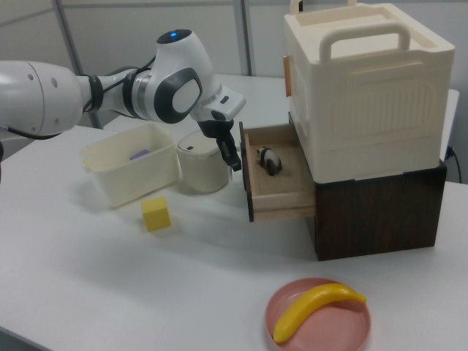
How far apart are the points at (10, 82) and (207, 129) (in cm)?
43.2
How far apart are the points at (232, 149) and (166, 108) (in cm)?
24.9
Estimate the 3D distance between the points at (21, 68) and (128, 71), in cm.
27.2
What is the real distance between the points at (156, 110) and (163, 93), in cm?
3.2
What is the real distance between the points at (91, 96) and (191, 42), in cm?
20.6
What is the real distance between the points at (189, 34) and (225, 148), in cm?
25.8
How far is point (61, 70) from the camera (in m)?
0.641
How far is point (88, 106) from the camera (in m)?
0.795
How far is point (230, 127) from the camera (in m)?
0.954
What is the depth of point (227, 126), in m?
0.945
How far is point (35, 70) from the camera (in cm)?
61.4
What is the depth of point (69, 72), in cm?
65.4
